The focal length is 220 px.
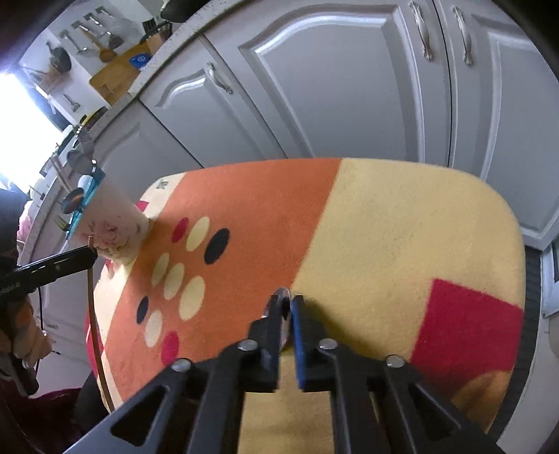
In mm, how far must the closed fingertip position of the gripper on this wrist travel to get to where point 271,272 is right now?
31

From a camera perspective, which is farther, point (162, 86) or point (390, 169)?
point (162, 86)

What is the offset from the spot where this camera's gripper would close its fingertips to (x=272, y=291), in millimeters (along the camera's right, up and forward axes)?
(-7, 7, 16)

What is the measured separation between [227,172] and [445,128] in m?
0.406

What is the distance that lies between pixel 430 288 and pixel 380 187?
8.2 cm

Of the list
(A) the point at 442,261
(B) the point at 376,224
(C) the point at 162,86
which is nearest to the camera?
(A) the point at 442,261

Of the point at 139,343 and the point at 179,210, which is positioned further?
the point at 179,210

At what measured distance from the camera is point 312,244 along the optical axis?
14.8cm

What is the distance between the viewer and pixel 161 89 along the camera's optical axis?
46.4 cm

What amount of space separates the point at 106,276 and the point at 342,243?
435 mm

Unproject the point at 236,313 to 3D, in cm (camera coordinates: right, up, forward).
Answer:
(-3.2, -4.8, 14.9)

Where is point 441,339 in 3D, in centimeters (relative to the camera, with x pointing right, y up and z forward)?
(8.4, -4.8, 8.3)

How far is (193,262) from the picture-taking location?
0.199 meters

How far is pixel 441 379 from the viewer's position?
0.236 ft

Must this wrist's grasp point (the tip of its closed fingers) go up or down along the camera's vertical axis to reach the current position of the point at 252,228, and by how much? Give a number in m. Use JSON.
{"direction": "up", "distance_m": 0.053}

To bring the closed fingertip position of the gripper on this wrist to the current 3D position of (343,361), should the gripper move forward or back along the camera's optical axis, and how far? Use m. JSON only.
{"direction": "back", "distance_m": 0.060}

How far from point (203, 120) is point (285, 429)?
0.740 m

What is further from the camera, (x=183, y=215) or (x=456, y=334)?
(x=183, y=215)

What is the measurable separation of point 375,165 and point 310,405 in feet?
0.578

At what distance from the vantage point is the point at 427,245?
0.110 metres

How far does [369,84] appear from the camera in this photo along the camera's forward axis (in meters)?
0.285

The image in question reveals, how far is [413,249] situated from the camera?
0.113m

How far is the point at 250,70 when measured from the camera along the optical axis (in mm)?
350

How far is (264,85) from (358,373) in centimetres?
52.1

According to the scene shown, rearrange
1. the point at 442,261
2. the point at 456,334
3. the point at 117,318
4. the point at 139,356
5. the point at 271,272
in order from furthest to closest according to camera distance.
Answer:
the point at 117,318
the point at 139,356
the point at 271,272
the point at 442,261
the point at 456,334

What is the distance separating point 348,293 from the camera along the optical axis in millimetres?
121

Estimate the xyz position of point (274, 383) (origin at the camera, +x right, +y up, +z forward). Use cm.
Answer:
(-0.3, -4.9, 6.6)
